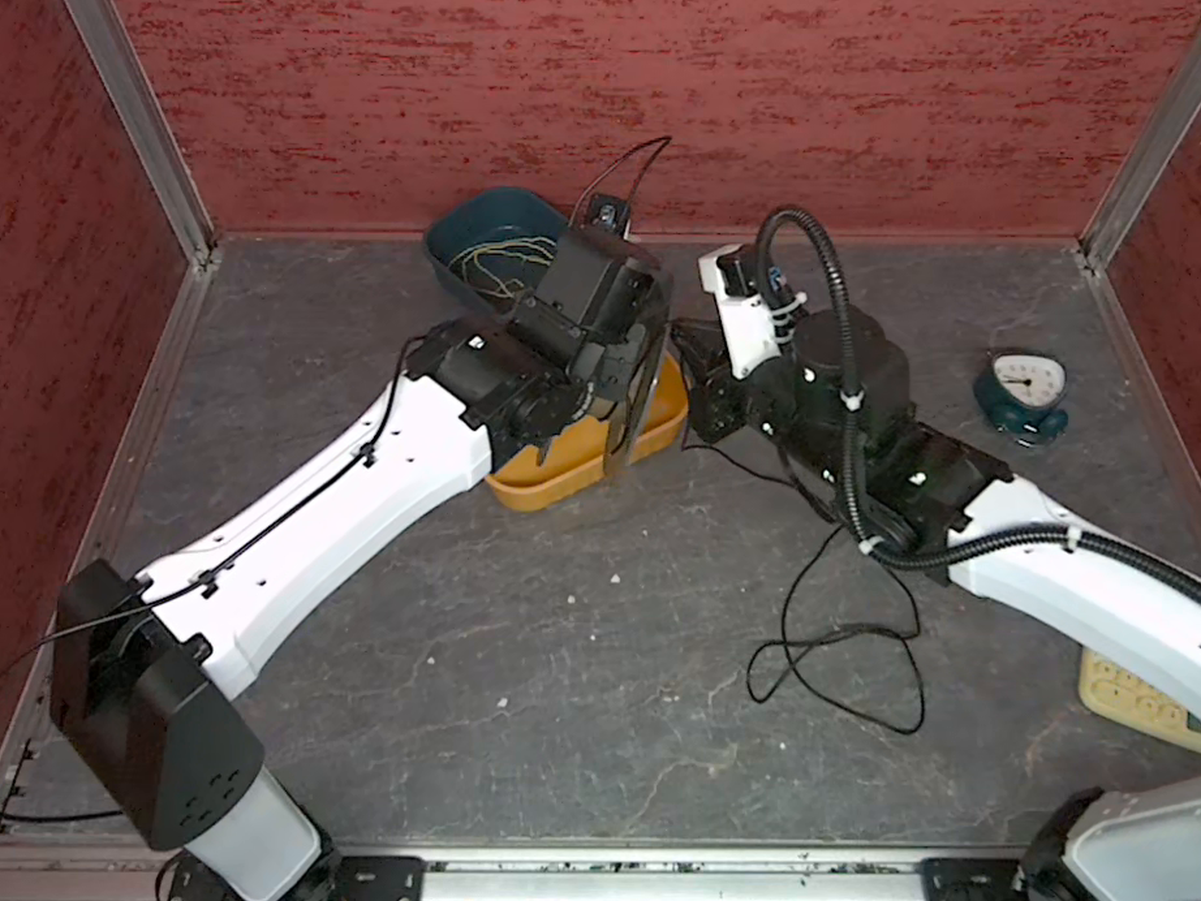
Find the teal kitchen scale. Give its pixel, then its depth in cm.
(1021, 392), 103.8 cm
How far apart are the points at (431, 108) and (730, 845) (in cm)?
82.5
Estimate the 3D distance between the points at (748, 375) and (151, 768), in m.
0.437
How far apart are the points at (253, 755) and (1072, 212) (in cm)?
115.9
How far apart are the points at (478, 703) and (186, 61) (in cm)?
77.2
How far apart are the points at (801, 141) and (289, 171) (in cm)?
64.3
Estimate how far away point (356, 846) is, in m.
0.813
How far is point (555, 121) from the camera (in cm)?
112.7
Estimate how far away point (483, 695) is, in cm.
87.3
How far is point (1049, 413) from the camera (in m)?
1.027
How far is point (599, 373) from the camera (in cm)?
63.1
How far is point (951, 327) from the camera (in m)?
1.155
